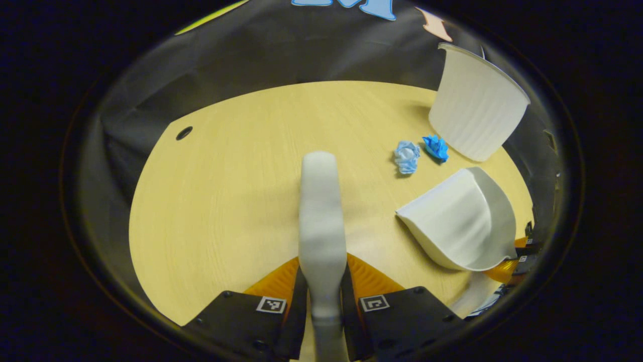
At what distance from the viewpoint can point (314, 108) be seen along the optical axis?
1.036 feet

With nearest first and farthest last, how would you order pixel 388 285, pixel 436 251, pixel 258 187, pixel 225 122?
1. pixel 388 285
2. pixel 436 251
3. pixel 258 187
4. pixel 225 122

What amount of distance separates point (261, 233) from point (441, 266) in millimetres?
237

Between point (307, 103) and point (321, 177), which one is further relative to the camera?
point (307, 103)

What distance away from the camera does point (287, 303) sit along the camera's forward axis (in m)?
0.07

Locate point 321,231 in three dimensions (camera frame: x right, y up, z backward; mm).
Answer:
(0, -41, -115)

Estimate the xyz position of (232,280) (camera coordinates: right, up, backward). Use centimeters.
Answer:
(-10.4, -12.9, -13.4)

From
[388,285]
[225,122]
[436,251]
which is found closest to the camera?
[388,285]

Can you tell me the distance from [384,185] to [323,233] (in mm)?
135

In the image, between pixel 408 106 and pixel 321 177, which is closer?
pixel 321 177

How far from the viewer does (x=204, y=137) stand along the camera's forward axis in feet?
0.89

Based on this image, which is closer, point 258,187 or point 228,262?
point 228,262

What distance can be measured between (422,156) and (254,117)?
1.147 feet

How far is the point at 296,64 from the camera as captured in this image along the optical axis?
36.5cm

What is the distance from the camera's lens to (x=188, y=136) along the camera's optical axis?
278 millimetres

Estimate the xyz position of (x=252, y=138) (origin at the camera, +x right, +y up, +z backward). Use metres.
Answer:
(-0.124, 0.093, -0.261)

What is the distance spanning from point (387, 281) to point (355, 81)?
0.59 meters

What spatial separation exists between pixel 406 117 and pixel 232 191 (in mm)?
389

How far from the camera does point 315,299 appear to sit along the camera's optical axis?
9.0cm

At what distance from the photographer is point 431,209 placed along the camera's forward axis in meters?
0.18

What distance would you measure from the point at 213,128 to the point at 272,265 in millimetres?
339

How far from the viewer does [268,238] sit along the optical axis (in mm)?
169

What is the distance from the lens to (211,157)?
238 millimetres
